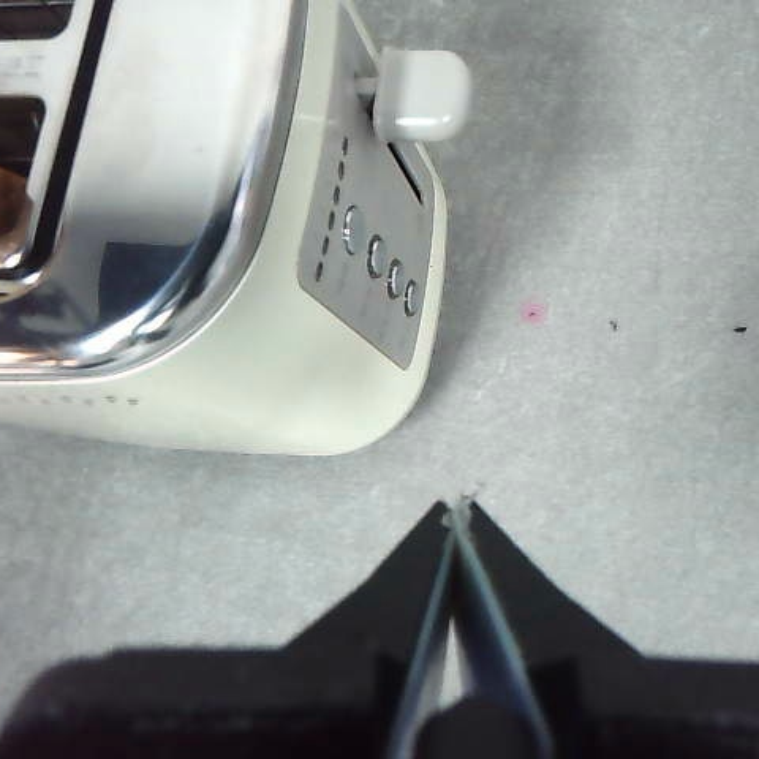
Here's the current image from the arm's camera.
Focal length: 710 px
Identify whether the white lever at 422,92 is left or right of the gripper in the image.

left

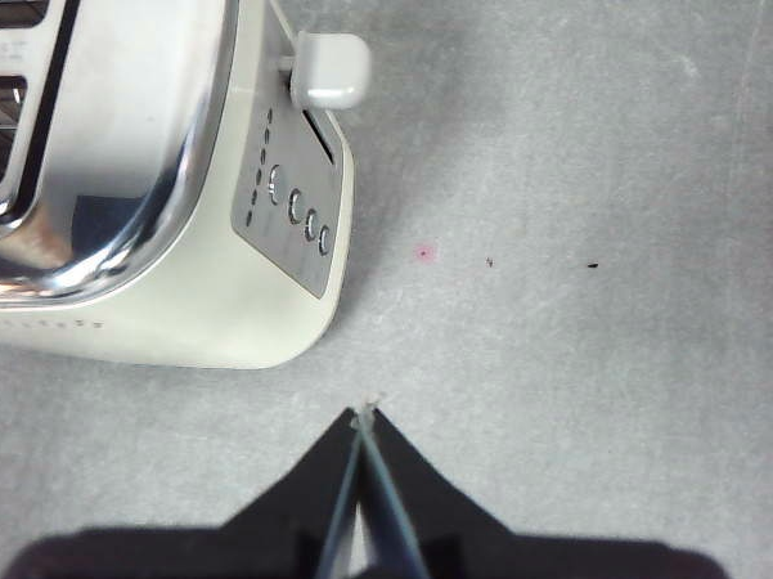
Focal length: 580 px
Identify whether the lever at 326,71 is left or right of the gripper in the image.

left

